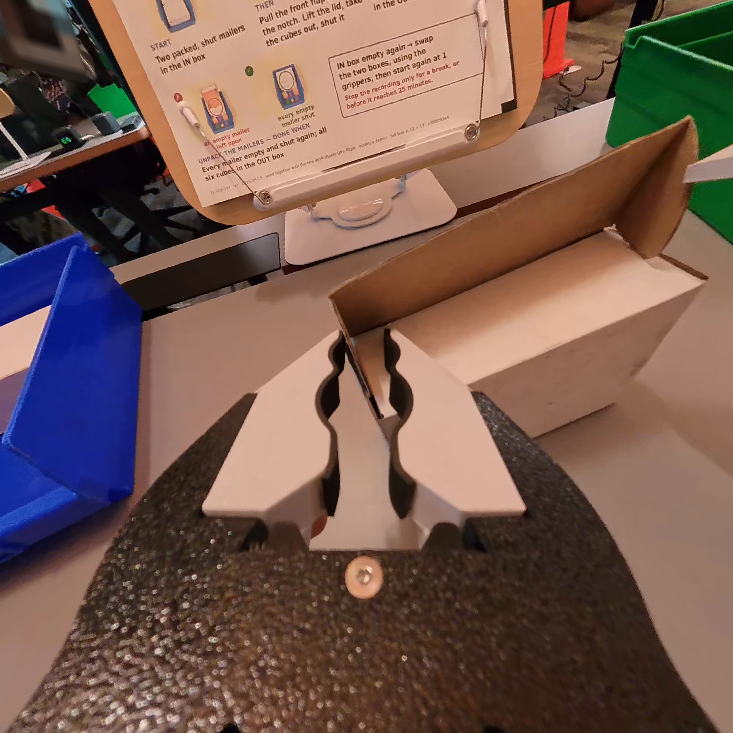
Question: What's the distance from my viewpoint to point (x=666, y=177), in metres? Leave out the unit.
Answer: 0.125

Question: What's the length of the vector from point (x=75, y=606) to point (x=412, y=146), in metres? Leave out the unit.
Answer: 0.436

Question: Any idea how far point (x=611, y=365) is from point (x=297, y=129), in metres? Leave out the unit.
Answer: 0.297

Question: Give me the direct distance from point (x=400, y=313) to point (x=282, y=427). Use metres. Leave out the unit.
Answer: 0.088

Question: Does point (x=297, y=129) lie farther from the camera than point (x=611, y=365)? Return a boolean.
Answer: True

